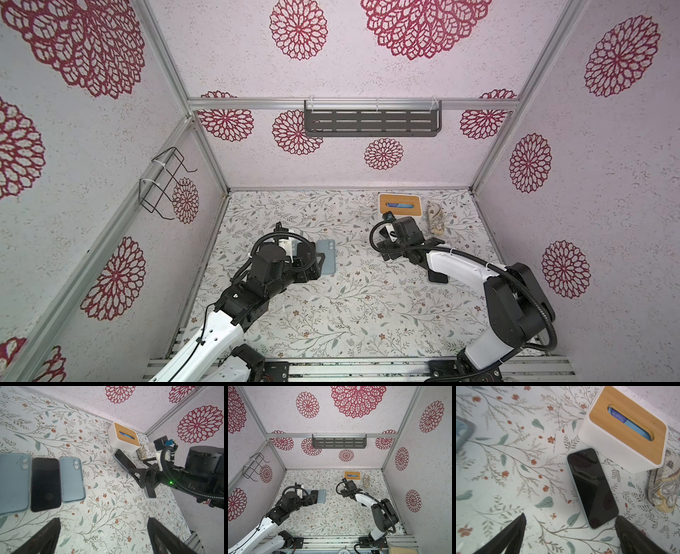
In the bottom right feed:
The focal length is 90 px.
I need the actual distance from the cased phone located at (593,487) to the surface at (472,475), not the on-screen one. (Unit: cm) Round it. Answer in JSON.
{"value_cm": 22}
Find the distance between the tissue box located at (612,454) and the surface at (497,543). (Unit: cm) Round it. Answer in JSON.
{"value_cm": 23}
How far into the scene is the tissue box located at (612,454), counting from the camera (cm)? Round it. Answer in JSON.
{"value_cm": 21}
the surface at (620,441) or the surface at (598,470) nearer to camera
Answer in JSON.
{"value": "surface at (620,441)"}
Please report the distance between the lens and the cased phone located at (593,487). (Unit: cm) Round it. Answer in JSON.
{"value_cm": 20}
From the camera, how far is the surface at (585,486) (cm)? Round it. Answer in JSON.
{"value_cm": 19}
